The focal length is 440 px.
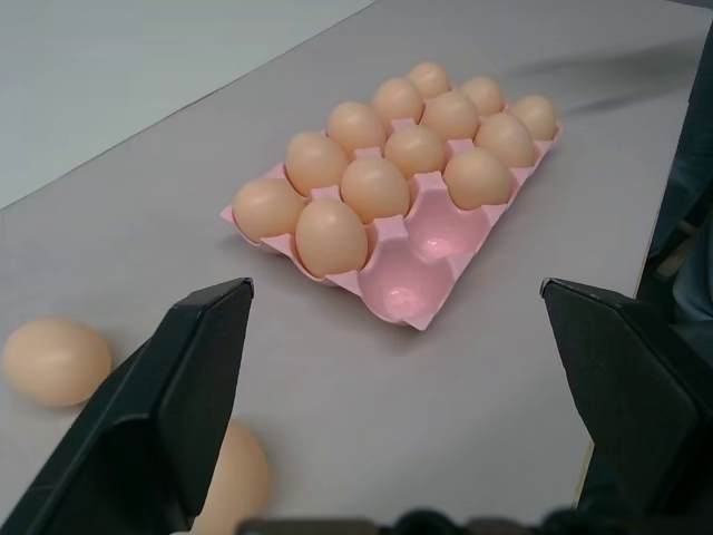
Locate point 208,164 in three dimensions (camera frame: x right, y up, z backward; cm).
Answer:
(-10.8, 7.8, -32.1)

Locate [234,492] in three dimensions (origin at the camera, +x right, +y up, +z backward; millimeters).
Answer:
(-43, -78, -153)

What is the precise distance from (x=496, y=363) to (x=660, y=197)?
202 mm

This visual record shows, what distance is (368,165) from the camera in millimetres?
248

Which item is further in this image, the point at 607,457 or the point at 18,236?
the point at 18,236

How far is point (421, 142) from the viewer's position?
26.8cm

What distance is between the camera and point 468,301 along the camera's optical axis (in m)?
0.25

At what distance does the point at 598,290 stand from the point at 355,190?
16.9 cm

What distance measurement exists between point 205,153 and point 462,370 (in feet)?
0.80

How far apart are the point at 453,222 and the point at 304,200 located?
9.1 centimetres

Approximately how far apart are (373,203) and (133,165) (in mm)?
191

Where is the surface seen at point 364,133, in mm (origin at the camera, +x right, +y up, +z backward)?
(5, 90, -285)

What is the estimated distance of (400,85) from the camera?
31.6cm

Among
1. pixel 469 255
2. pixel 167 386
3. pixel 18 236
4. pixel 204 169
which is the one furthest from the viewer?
pixel 204 169

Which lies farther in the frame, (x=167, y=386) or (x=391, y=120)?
(x=391, y=120)

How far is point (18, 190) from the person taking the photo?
0.29 m

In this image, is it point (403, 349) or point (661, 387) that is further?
point (403, 349)

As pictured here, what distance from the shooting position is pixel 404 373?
215 mm

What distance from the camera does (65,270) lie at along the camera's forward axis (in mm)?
251

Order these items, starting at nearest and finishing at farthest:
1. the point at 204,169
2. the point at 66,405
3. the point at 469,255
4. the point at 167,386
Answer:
the point at 167,386 → the point at 66,405 → the point at 469,255 → the point at 204,169

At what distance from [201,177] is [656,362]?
0.30 metres

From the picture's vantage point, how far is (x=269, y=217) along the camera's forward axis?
0.23m

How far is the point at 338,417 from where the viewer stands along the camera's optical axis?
0.20 metres
